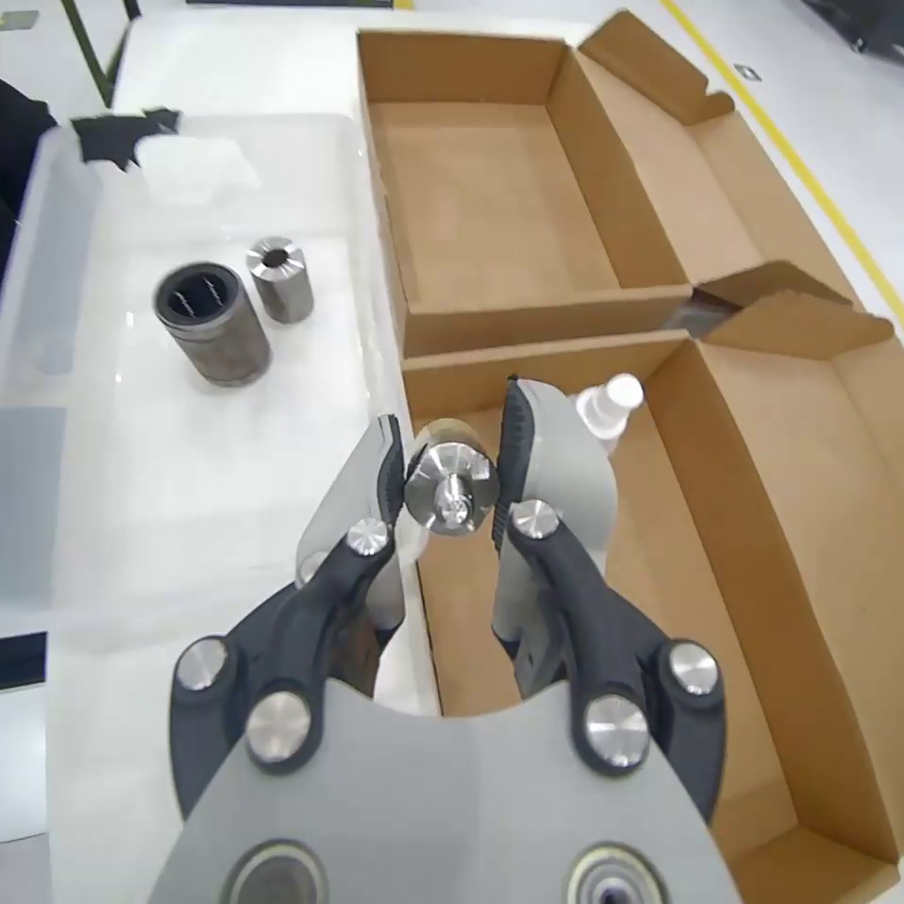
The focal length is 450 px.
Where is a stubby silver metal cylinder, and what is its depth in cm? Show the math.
Location: (221, 320)
Opposite edges: (176, 269), (255, 377)
Size in pixels = √((255 − 176)² + (377 − 269)²) = 134 px
True size ≈ 8.1 cm
Depth = focal length × true size ÷ size in pixels = 450 × 8.1 ÷ 134 = 27.2 cm
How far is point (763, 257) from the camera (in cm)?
46.6
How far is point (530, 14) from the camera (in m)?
1.749
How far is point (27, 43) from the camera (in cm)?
125.4
